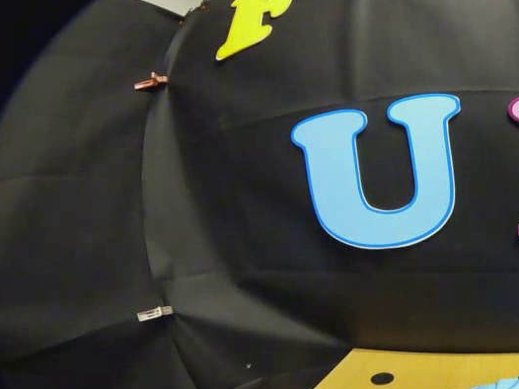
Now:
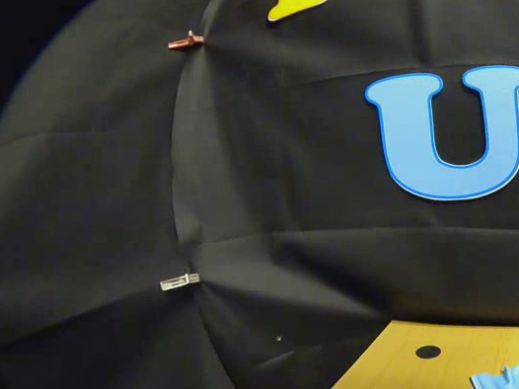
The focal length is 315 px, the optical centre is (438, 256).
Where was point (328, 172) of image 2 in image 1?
[278, 212]
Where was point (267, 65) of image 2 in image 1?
[221, 109]
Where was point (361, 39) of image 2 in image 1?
[294, 76]
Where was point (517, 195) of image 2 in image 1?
[455, 239]
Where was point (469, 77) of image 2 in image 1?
[394, 110]
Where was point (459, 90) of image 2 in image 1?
[385, 125]
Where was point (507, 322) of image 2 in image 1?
[459, 349]
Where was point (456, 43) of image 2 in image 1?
[383, 75]
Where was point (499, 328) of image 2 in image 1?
[453, 355]
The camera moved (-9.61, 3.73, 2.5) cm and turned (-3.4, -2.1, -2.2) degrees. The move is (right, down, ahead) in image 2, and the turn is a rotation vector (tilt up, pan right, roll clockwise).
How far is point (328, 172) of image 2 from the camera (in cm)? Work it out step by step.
Same point in image 1: (278, 212)
Lens distortion: too large to triangulate
Depth by eye ≈ 60.3 cm
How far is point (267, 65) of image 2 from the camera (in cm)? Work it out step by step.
Same point in image 1: (221, 109)
Lens distortion: too large to triangulate
Depth by eye ≈ 50.9 cm
